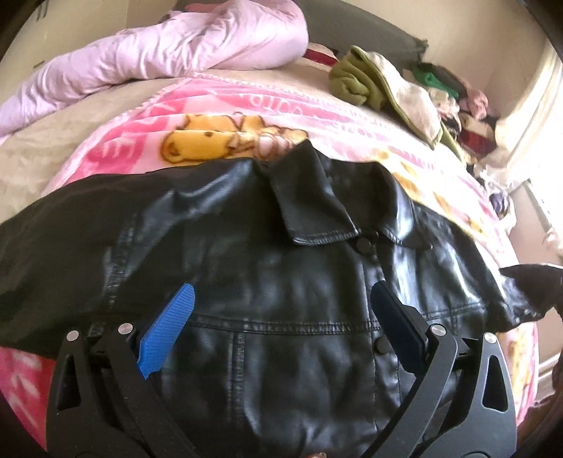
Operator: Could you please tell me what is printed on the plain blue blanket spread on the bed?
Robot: The blanket is actually pink, with yellow cartoon figures.
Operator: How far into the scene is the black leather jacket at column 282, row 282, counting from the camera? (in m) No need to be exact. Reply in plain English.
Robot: From the viewpoint of this photo, the black leather jacket at column 282, row 282 is 0.17 m away.
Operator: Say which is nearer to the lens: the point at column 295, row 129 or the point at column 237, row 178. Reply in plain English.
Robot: Of the two, the point at column 295, row 129 and the point at column 237, row 178, the one nearest the camera is the point at column 237, row 178.
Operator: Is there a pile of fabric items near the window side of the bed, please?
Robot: Yes, there is a pile of fabric items there.
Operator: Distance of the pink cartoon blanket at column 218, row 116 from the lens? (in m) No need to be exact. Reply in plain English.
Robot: The depth at the pink cartoon blanket at column 218, row 116 is 0.30 m.
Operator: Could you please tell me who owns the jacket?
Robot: Sorry, the photo can't show that.
